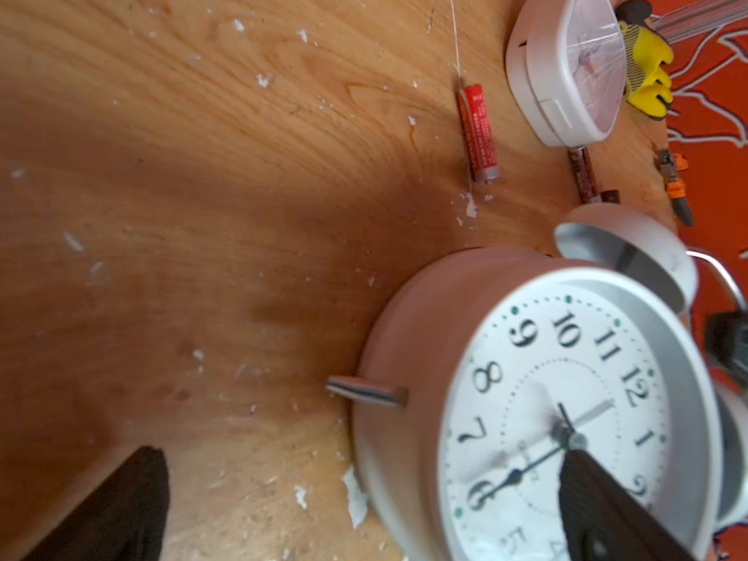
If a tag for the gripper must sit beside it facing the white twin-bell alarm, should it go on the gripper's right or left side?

right

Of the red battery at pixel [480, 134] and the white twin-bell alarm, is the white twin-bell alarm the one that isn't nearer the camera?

no

